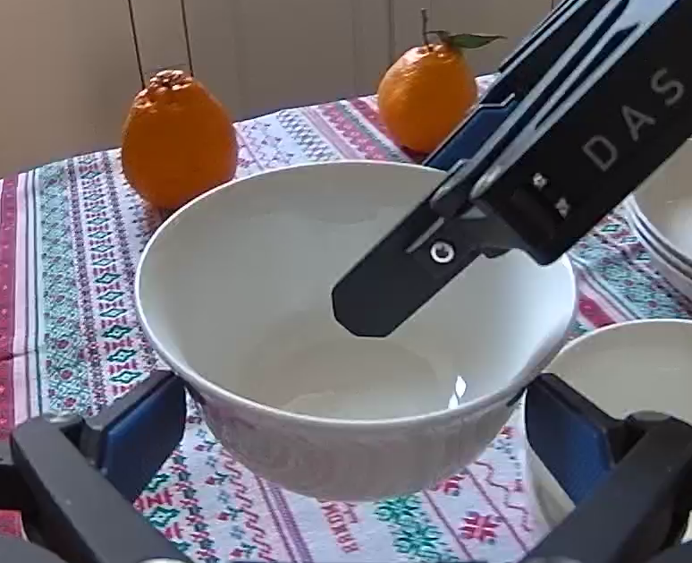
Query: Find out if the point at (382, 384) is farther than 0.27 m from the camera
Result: No.
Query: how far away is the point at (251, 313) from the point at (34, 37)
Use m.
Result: 0.972 m.
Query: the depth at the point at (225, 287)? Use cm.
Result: 18.4 cm.
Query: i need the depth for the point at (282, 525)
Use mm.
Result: 259 mm.
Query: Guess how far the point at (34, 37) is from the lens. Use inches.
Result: 36.9 in.
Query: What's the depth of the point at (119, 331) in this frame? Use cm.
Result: 35.4 cm.
